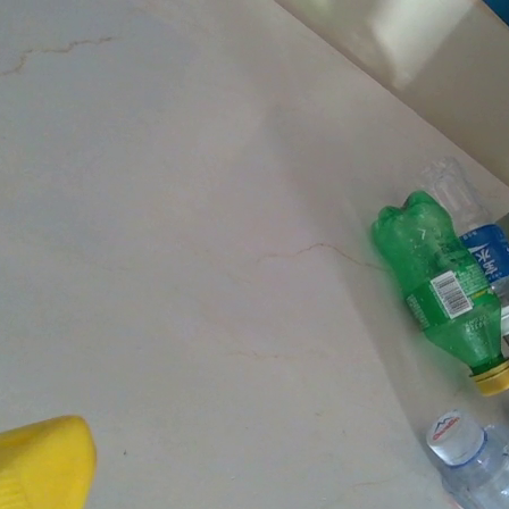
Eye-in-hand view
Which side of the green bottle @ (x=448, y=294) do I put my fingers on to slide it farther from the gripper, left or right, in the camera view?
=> left
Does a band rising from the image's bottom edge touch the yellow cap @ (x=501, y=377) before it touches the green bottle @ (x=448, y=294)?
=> yes
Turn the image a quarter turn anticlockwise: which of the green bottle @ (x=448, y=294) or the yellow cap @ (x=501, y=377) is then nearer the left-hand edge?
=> the green bottle
